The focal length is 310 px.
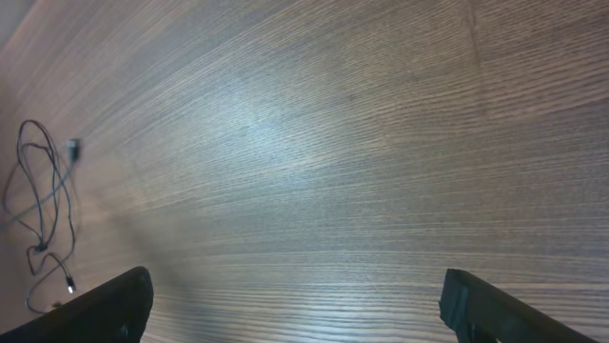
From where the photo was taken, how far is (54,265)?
0.671 meters

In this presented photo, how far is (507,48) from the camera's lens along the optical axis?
206mm

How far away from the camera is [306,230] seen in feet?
1.039

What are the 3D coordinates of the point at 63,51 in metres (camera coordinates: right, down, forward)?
(-0.385, -0.192, 0.493)

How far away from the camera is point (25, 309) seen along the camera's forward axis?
2.654 feet

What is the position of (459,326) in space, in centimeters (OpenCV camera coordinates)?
(4.5, 4.4, 8.6)

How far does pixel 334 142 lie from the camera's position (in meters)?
0.283

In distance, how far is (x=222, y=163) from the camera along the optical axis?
35.9cm

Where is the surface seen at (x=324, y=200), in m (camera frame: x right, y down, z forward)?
(0.022, 0.029, 0.300)

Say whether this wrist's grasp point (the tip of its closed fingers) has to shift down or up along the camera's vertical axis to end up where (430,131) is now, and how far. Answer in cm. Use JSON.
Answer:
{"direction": "up", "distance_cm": 6.5}

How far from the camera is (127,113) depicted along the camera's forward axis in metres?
0.436

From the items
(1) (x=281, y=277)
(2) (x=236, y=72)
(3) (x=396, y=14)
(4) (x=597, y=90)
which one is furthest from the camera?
(1) (x=281, y=277)

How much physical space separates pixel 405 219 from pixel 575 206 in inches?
4.42

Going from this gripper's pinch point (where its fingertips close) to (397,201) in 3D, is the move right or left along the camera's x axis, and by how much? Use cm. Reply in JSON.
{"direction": "right", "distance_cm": 8.2}

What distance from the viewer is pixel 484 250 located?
236 millimetres

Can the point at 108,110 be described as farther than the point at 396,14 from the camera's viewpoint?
Yes

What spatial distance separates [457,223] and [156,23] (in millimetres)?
394

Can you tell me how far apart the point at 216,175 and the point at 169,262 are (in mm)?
177

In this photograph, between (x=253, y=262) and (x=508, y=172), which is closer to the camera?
(x=508, y=172)

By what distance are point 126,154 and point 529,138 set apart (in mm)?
483

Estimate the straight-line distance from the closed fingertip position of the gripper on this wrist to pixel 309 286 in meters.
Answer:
0.249

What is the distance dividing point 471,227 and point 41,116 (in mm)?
721

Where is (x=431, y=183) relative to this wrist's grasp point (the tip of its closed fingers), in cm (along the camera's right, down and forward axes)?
(10.4, -2.5, 15.2)

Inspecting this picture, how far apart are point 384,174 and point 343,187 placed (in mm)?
40

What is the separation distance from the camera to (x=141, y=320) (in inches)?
3.47

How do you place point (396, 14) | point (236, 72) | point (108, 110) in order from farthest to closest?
point (108, 110), point (236, 72), point (396, 14)

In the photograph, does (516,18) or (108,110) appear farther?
(108,110)
